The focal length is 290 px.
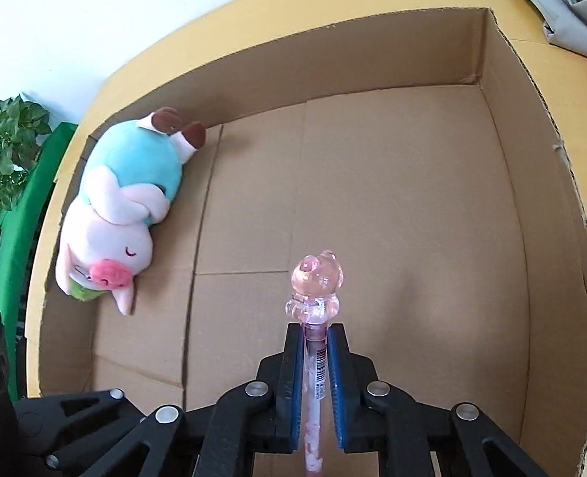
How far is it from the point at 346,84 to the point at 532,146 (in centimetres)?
16.7

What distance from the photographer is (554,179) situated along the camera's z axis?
0.103 metres

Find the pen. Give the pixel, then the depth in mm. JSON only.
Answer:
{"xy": [315, 355], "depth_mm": 114}

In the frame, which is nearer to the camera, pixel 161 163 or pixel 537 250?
pixel 537 250

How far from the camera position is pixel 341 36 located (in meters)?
0.184

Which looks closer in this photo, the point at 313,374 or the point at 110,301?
the point at 313,374

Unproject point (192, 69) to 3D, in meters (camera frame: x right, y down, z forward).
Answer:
(-0.095, -0.156, 0.223)

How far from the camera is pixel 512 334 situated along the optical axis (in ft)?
0.445

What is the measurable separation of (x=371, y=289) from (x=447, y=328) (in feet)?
0.187

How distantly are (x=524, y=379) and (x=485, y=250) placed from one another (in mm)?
92

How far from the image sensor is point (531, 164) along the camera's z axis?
0.421ft

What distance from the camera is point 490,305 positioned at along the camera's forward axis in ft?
0.486

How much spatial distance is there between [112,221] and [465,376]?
28.3 cm

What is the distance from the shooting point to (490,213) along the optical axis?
6.50 inches

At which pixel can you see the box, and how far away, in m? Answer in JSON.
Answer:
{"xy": [546, 128], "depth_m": 0.101}

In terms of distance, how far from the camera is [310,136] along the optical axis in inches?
9.47

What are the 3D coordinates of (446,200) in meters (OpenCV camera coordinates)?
(0.106, -0.028, 0.180)

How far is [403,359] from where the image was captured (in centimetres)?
15.9

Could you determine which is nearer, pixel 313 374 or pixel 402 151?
pixel 313 374
